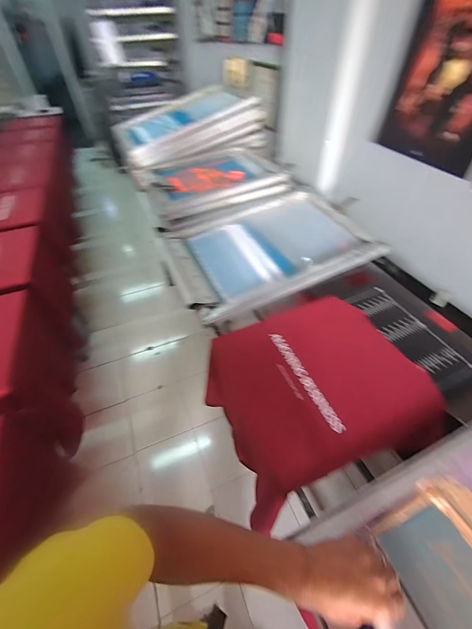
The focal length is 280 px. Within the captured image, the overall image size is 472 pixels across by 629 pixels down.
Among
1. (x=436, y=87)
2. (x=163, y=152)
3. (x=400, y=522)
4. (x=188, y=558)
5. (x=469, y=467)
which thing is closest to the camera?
(x=188, y=558)

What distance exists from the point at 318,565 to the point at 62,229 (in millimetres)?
2230

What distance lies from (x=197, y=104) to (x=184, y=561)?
184.0 cm

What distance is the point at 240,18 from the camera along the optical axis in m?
1.465

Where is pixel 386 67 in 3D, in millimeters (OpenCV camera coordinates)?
(455, -749, 837)

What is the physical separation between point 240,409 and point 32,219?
139.6 centimetres

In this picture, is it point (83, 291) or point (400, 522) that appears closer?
point (400, 522)

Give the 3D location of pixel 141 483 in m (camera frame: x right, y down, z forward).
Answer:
(-0.420, 0.752, 1.232)

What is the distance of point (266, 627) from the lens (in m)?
0.940

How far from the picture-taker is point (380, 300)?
832 millimetres

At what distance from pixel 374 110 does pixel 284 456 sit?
3.641 ft

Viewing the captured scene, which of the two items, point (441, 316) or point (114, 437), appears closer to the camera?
point (441, 316)

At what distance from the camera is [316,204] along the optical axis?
109.3cm

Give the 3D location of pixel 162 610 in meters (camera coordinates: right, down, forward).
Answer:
(-0.260, 1.053, 0.983)

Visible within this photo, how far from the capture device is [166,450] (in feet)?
4.325

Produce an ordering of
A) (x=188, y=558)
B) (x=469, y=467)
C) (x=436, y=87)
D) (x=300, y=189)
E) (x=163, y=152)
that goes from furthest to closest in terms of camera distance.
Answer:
(x=163, y=152)
(x=300, y=189)
(x=436, y=87)
(x=469, y=467)
(x=188, y=558)

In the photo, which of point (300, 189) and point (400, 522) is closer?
point (400, 522)

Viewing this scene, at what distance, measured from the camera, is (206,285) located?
850 mm

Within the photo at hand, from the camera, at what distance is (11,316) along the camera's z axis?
939mm

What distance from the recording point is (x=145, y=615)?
967mm

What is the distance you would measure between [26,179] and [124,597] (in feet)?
6.297

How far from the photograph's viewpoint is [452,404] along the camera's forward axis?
637 mm

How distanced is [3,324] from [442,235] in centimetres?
157.6
